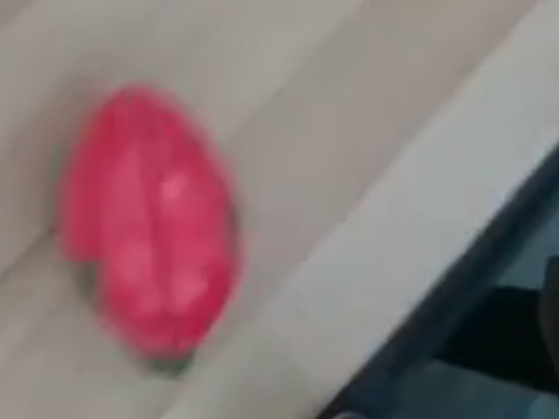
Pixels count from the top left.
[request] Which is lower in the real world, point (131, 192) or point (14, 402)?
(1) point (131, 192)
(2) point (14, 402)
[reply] 2
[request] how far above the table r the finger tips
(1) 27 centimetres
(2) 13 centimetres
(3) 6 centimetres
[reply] 2
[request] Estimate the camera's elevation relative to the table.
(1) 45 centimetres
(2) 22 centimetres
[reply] 2
